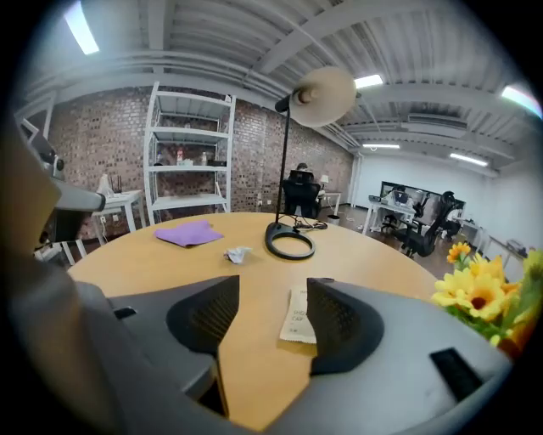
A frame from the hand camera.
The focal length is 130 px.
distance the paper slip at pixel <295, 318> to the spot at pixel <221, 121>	2.53 metres
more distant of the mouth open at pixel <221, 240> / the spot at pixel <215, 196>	Can't see any mouth open
